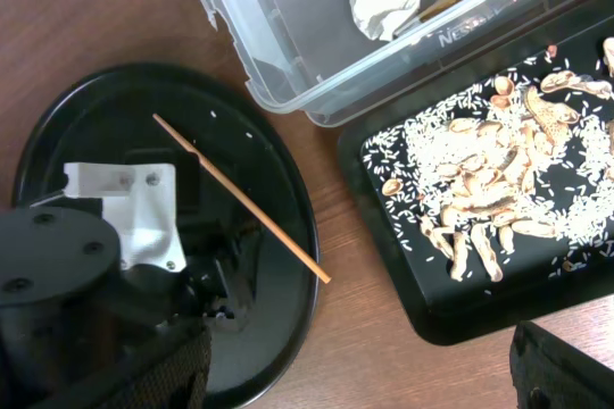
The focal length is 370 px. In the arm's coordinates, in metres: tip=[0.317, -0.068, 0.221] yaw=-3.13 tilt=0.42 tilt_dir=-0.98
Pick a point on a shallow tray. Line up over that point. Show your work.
Shallow tray: pixel (456, 310)
Going straight down, the gripper lands at: (422, 224)
Gap right in the picture ≈ 0.030 m
Gap up in the picture ≈ -0.073 m
Picture right, in the arm's axes = (cos(yaw), sin(yaw)) = (cos(-3.13), sin(-3.13)) = (-1.000, -0.012)
Picture up, in the arm's axes = (-sin(yaw), cos(yaw)) = (0.012, -1.000)
Move = gap right × picture right + gap up × picture up = 0.030 × (-1.000, -0.012) + (-0.073) × (0.012, -1.000) = (-0.031, 0.073) m
Goal = tip + move = (0.317, -0.068) + (-0.031, 0.073) = (0.286, 0.005) m
Length of the move = √((-0.031)² + 0.073²) = 0.079 m
Lined up before moving (within 0.02 m)? 0.079 ≥ 0.02, so no
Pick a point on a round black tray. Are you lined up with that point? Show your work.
Round black tray: pixel (97, 125)
Going straight down, the gripper lands at: (422, 224)
Gap right in the picture ≈ -0.342 m
Gap up in the picture ≈ 0.091 m
Picture right, in the arm's axes = (cos(yaw), sin(yaw)) = (cos(-3.13), sin(-3.13)) = (-1.000, -0.012)
Picture up, in the arm's axes = (-sin(yaw), cos(yaw)) = (0.012, -1.000)
Move = gap right × picture right + gap up × picture up = -0.342 × (-1.000, -0.012) + 0.091 × (0.012, -1.000) = (0.343, -0.087) m
Goal = tip + move = (0.317, -0.068) + (0.343, -0.087) = (0.660, -0.155) m
Length of the move = √(0.343² + (-0.087)²) = 0.354 m
Lined up (within 0.02 m)? 0.354 ≥ 0.02, so no
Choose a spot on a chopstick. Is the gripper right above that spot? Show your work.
Chopstick: pixel (214, 170)
Going straight down, the gripper lands at: (422, 224)
Gap right in the picture ≈ -0.194 m
Gap up in the picture ≈ 0.043 m
Picture right, in the arm's axes = (cos(yaw), sin(yaw)) = (cos(-3.13), sin(-3.13)) = (-1.000, -0.012)
Picture up, in the arm's axes = (-sin(yaw), cos(yaw)) = (0.012, -1.000)
Move = gap right × picture right + gap up × picture up = -0.194 × (-1.000, -0.012) + 0.043 × (0.012, -1.000) = (0.195, -0.041) m
Goal = tip + move = (0.317, -0.068) + (0.195, -0.041) = (0.512, -0.109) m
Length of the move = √(0.195² + (-0.041)²) = 0.199 m
Lined up (within 0.02 m)? 0.199 ≥ 0.02, so no
